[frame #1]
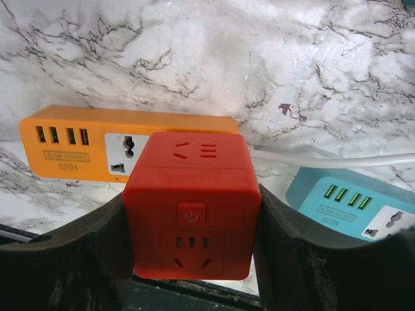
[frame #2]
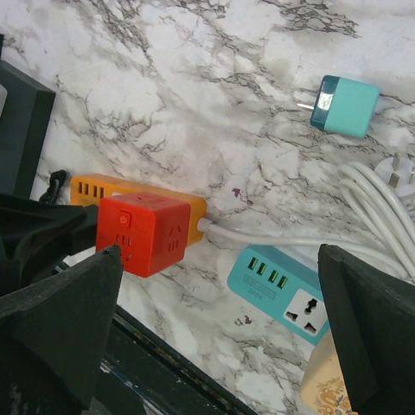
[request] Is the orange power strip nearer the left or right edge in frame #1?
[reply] left
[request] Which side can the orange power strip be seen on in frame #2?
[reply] left
